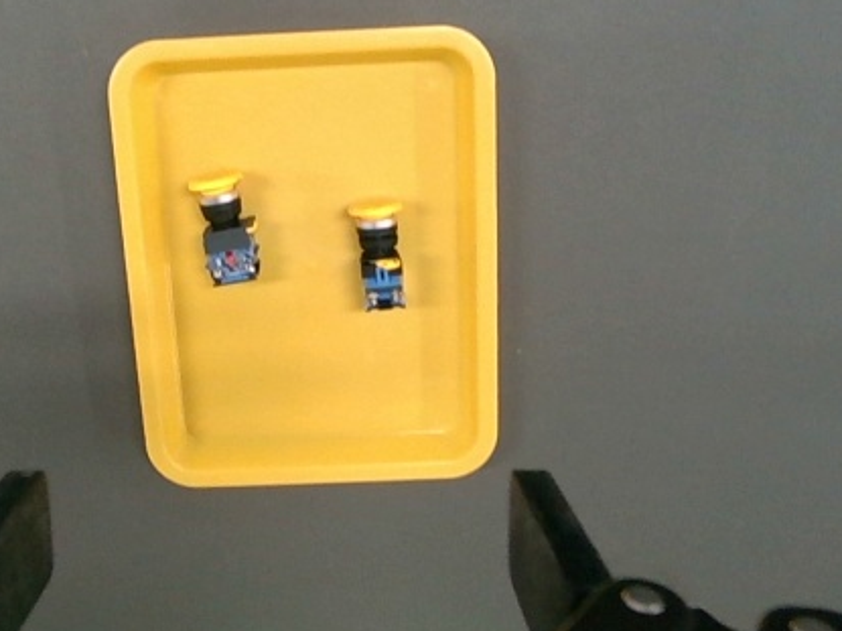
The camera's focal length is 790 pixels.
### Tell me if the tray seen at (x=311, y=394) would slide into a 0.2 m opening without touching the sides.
No.

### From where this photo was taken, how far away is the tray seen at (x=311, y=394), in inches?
24.2 in.

